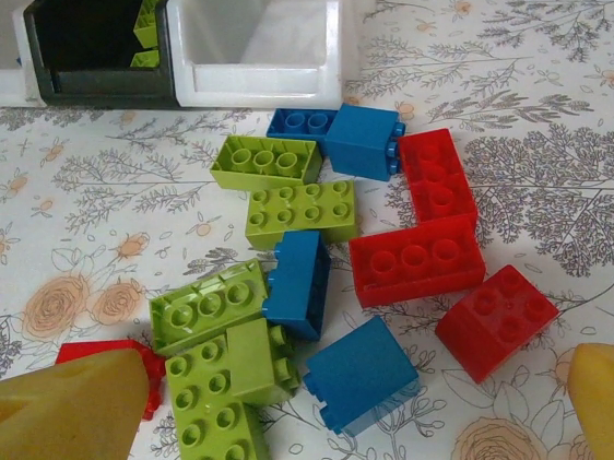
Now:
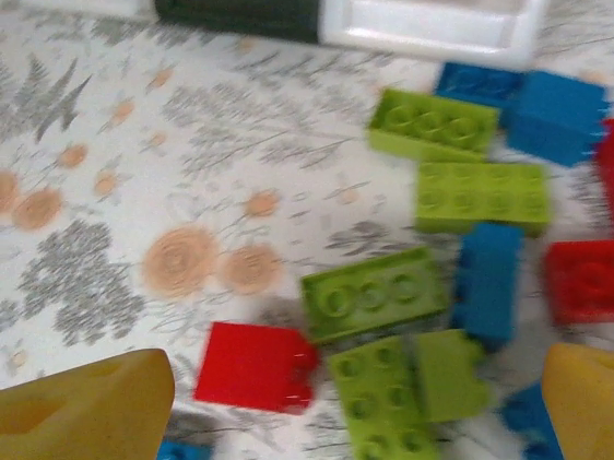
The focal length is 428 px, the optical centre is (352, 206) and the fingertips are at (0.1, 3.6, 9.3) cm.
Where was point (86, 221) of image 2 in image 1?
out of view
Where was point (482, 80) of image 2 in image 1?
[305, 120]
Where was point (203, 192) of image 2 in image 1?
[82, 244]
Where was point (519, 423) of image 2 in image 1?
[312, 390]
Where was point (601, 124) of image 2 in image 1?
[395, 141]
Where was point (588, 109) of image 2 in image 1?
[380, 131]
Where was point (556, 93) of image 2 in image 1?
[356, 121]
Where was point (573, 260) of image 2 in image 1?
[367, 252]
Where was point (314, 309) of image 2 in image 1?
[160, 326]
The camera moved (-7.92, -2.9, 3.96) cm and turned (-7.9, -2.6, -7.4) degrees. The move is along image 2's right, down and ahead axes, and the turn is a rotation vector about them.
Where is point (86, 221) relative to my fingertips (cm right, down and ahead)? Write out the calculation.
Match in image 1: out of view, so can't triangulate
Depth by eye ≈ 25.0 cm
Right of the camera ≈ -15.7 cm
Down from the camera ≈ 0.9 cm
Offset = (right, down, depth) − fingertips = (-15.7, 0.9, 25.0) − (0.1, 3.6, 9.3) = (-15.8, -2.7, 15.7) cm
If I closed now, would that point be between the fingertips? no
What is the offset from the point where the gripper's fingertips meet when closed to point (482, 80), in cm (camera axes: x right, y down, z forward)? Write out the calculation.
Match in image 1: (305, 120)
Lens distortion: small
Corrected for the turn = (305, 120) rotated by (7.9, 2.6, 7.4) degrees = (339, 53)
Shift in x = 339 − 482 = -143 px
Pixels from centre = 339 − 352 = -13 px
Depth = (focal length × move right − pixels from centre × move ahead) ÷ shift = (428 × (-7.92) − (-13) × 3.96) ÷ (-143) = (-3389.76 − (-51.48)) ÷ (-143) = -3338.28 ÷ (-143) = 23.3 cm
Right of the camera = (x − centre x) × depth ÷ focal length = (482 − 352) × 23.3 ÷ 428 = 7.1 cm
Down from the camera = (y − centre y) × depth ÷ focal length = (80 − 206) × 23.3 ÷ 428 = -6.9 cm
Offset = (right, down, depth) − fingertips = (7.1, -6.9, 23.3) − (0.1, 3.6, 9.3) = (7.0, -10.5, 14.0) cm
If I closed now, would that point be between the fingertips? no
